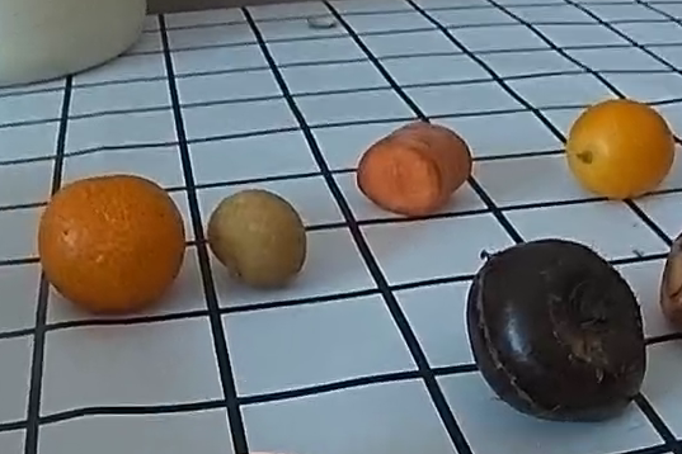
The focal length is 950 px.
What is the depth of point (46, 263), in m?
0.242
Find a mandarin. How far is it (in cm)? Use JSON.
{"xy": [111, 242], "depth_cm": 23.7}
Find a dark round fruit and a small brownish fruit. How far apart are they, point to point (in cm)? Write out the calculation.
Dark round fruit: at (555, 326), depth ≈ 19.7 cm
Small brownish fruit: at (257, 236), depth ≈ 25.1 cm
Offset across the image ≈ 6.9 cm
Depth offset = 25.1 − 19.7 = 5.4 cm
Distance = √(offset across the image² + depth offset²) = √(6.9² + 5.4²) = 8.8 cm
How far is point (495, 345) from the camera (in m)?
0.200
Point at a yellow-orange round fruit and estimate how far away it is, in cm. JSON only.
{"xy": [619, 147], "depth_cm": 29.0}
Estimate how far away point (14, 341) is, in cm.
24.1
